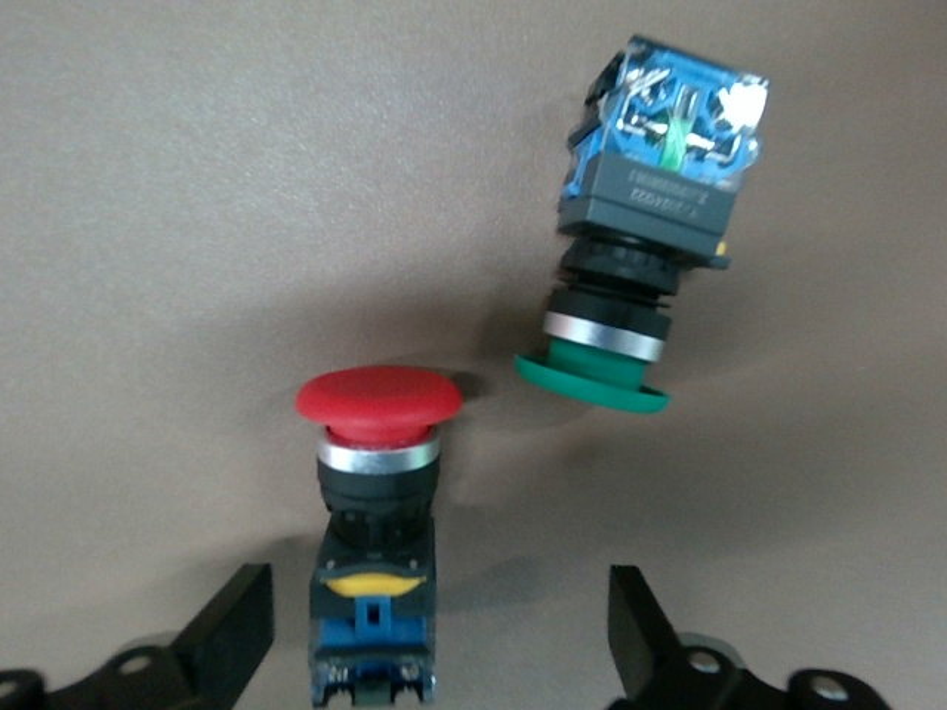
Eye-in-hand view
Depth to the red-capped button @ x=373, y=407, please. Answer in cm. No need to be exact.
13 centimetres
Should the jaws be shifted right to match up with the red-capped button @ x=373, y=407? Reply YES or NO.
NO
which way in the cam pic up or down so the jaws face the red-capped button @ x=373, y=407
up
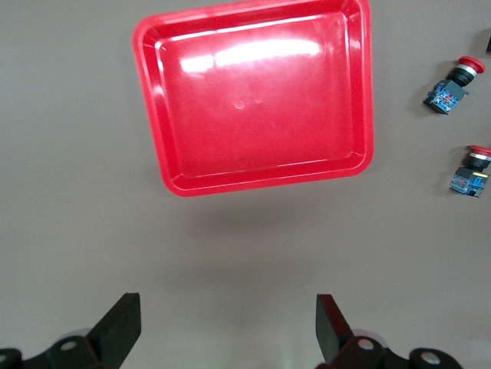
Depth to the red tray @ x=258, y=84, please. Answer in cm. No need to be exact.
45 centimetres
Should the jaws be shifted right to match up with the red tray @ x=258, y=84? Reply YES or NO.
YES
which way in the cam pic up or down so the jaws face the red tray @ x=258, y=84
up
